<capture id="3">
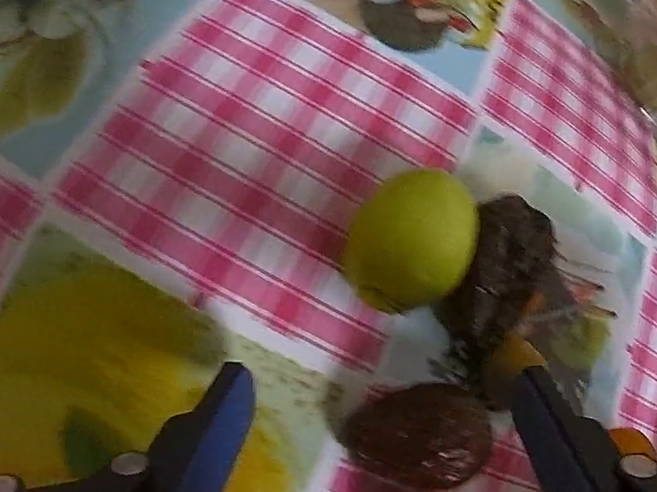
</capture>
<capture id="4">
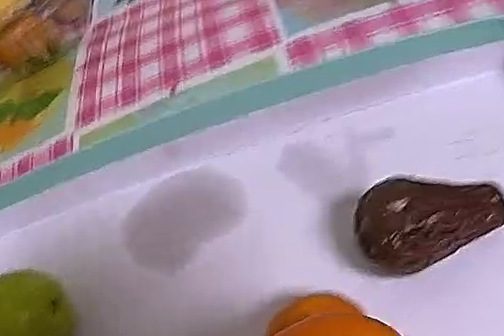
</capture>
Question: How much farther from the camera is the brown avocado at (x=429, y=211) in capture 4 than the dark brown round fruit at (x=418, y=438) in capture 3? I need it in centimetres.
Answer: 5 cm

